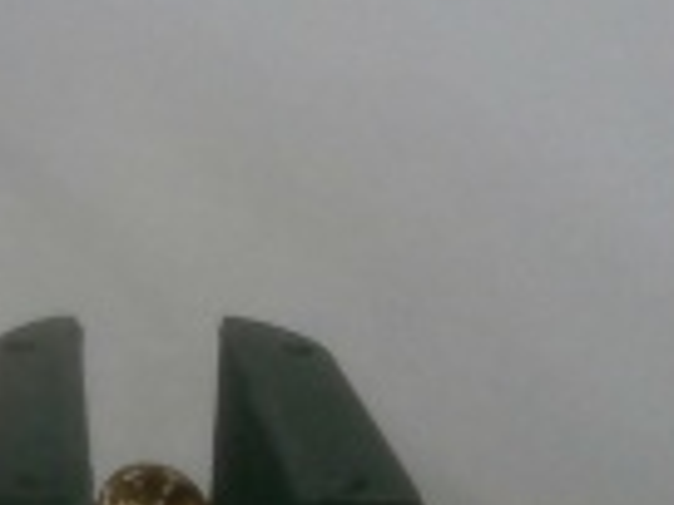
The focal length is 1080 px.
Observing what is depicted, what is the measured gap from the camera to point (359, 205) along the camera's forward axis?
176 mm

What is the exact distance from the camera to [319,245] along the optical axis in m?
0.170

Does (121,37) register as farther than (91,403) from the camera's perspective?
Yes

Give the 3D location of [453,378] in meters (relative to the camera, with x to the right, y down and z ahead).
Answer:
(0.015, 0.018, 0.160)

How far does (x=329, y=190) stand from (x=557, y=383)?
0.147 feet

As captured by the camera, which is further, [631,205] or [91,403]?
[631,205]

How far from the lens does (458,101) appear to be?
0.637 feet

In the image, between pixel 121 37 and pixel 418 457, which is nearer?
pixel 418 457

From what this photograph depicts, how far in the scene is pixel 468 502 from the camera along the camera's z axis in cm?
14.8

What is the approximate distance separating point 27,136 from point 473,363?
78 mm

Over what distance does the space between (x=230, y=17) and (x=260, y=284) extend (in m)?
0.059

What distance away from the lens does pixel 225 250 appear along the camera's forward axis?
0.544 feet

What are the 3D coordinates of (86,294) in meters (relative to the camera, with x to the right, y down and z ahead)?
(-0.037, 0.006, 0.156)

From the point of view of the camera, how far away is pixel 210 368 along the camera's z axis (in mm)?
153

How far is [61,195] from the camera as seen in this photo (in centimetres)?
16.7

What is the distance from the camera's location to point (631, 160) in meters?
0.192

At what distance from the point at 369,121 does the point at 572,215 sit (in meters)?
0.035

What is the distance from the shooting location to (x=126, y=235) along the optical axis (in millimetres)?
164

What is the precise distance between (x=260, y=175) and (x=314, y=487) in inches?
4.25

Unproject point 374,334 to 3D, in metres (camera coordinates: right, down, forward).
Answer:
(0.005, 0.012, 0.162)
